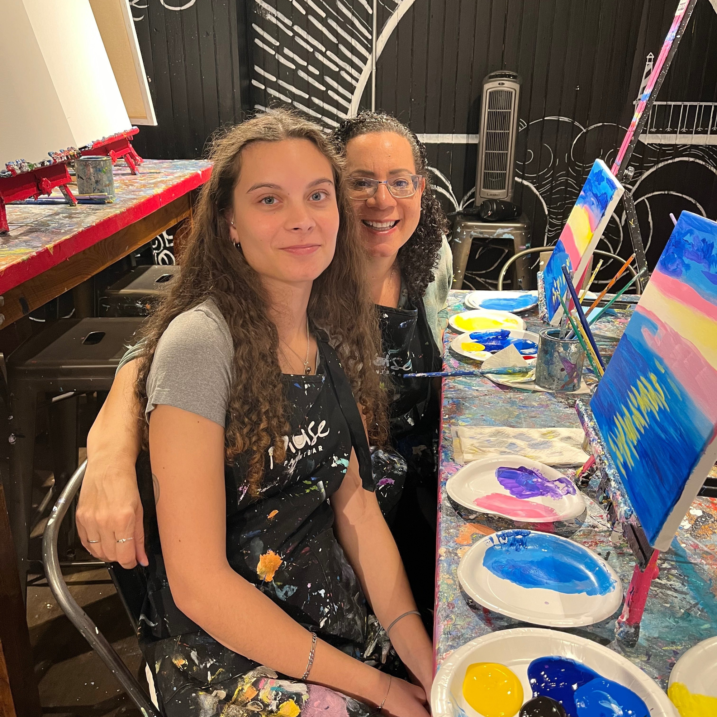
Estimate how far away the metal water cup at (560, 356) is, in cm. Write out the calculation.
Opposite edges: (558, 328), (558, 391)
True size ≈ 16.4 cm
Size in pixels = 391 - 328 = 63 px
Focal length ≈ 630 px
Distance = focal length · true size / size in pixels = 630 · 16.4 / 63 = 164.0 cm
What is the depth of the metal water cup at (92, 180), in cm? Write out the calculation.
Opposite edges: (109, 156), (109, 199)
True size ≈ 16.4 cm
Size in pixels = 199 - 156 = 43 px
Distance = focal length · true size / size in pixels = 630 · 16.4 / 43 = 240.3 cm
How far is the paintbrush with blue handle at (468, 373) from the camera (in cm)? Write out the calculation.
Opposite edges: (403, 377), (534, 369)
True size ≈ 36.4 cm
Size in pixels = √((534 - 403)² + (377 - 369)²) = 131 px
Distance = focal length · true size / size in pixels = 630 · 36.4 / 131 = 175.1 cm
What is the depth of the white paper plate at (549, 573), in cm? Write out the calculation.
Opposite edges: (463, 556), (622, 600)
True size ≈ 24.9 cm
Size in pixels = √((622 - 463)² + (600 - 556)²) = 165 px
Distance = focal length · true size / size in pixels = 630 · 24.9 / 165 = 95.1 cm
